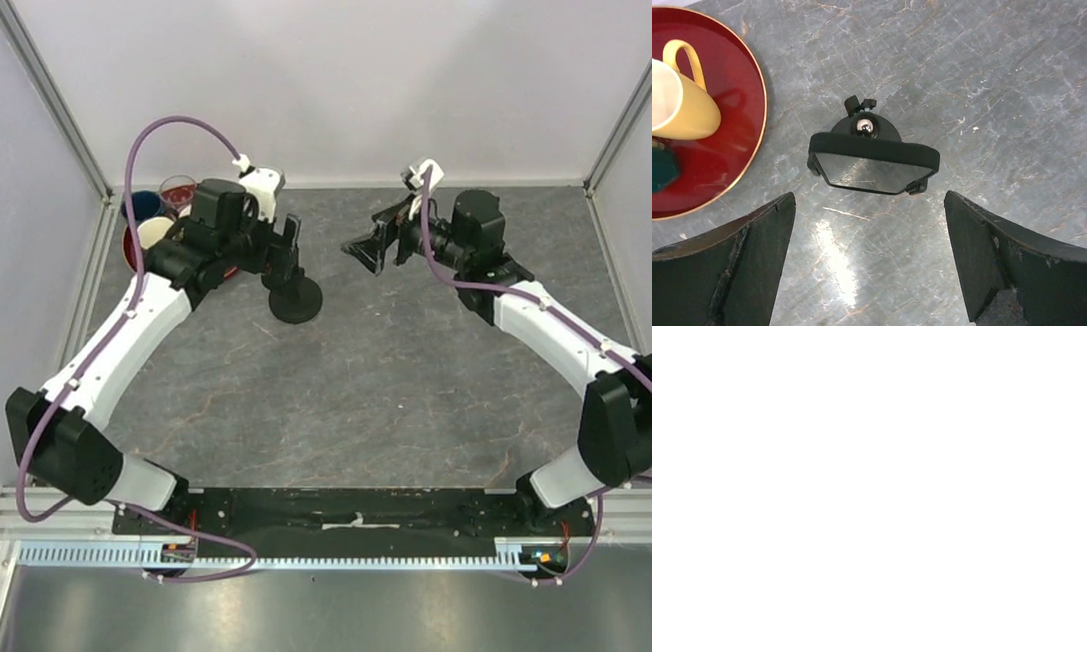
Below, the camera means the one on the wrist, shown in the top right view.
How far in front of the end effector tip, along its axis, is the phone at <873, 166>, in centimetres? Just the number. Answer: 2.3
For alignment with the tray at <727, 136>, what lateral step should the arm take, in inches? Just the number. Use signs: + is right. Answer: -8.3
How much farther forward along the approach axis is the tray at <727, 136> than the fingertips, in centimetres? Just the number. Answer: 19.6
